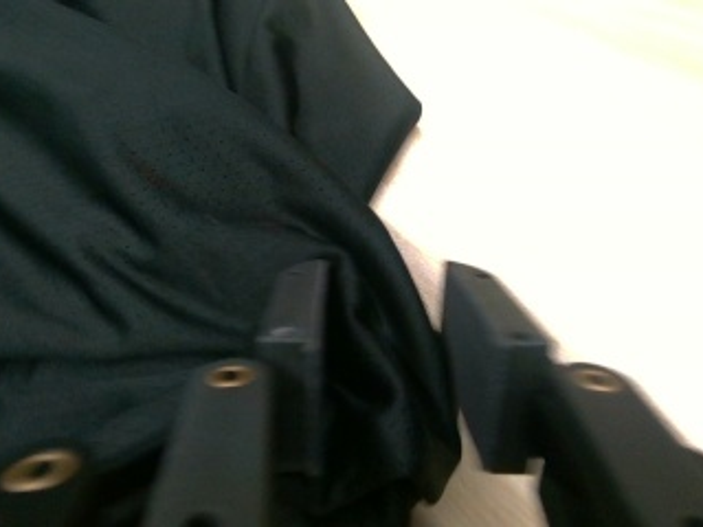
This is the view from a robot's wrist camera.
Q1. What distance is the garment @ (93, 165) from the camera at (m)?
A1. The depth of the garment @ (93, 165) is 0.147 m.

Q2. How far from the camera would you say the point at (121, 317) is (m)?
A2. The distance between the lens and the point at (121, 317) is 0.132 m.

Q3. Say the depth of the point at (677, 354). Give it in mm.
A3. From where the picture was taken, the point at (677, 354) is about 123 mm away.

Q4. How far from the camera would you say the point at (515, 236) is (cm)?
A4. The distance from the camera to the point at (515, 236) is 14.1 cm.

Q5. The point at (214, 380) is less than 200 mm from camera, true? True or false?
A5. True.

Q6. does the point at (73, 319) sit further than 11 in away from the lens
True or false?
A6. False.

